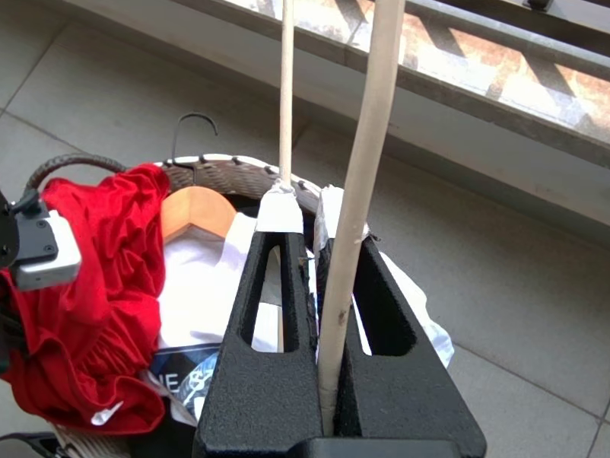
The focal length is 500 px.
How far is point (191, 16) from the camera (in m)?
0.736
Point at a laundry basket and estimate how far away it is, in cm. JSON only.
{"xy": [233, 173], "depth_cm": 52.6}
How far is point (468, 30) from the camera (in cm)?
57.3
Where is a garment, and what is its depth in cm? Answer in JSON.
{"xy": [111, 303], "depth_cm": 44.0}
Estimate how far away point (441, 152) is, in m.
0.728
